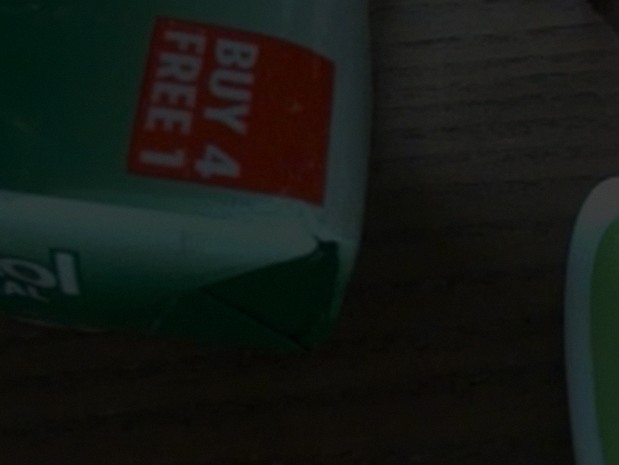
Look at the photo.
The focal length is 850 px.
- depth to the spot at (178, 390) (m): 0.071
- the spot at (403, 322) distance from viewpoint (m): 0.075
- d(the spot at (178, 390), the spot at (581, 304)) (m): 0.033
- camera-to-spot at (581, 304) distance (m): 0.072
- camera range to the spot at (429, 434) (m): 0.071
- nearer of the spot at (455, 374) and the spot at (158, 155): spot at (158, 155)
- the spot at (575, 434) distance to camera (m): 0.067
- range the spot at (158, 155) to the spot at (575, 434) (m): 0.039
